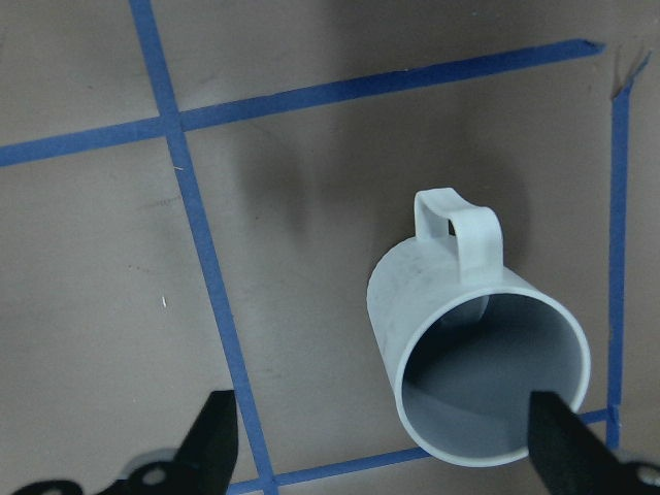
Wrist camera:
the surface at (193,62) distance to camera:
24 cm
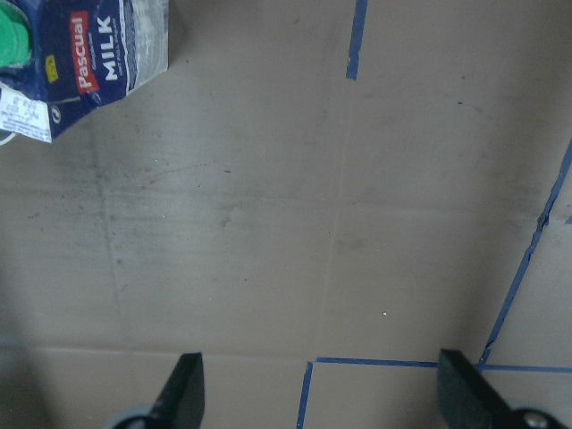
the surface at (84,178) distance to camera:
43 cm
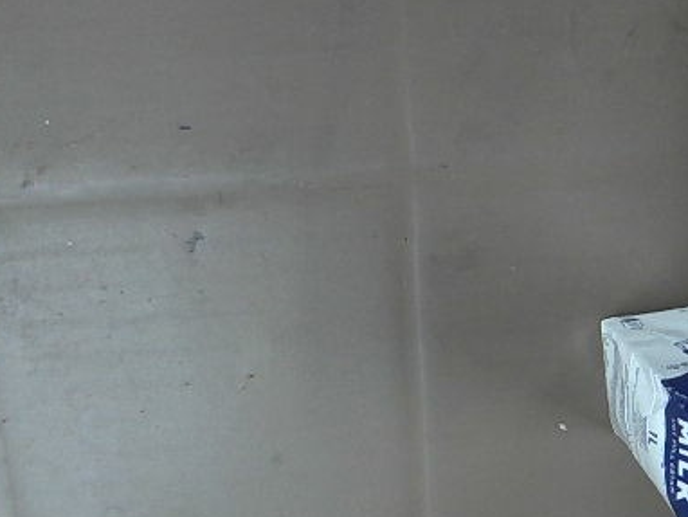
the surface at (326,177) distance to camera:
45 cm
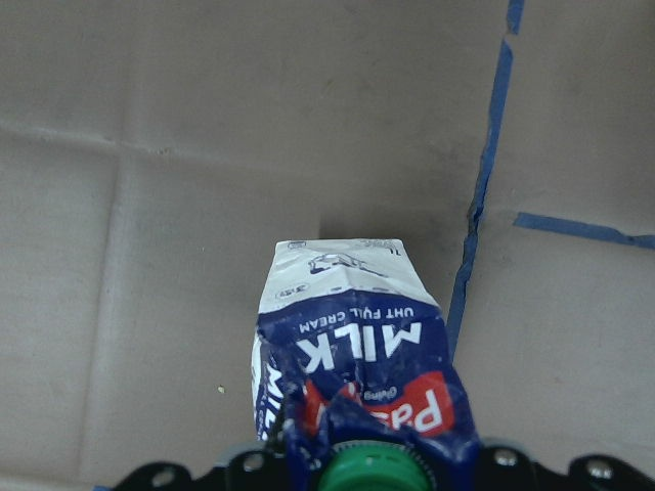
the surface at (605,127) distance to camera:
32 cm
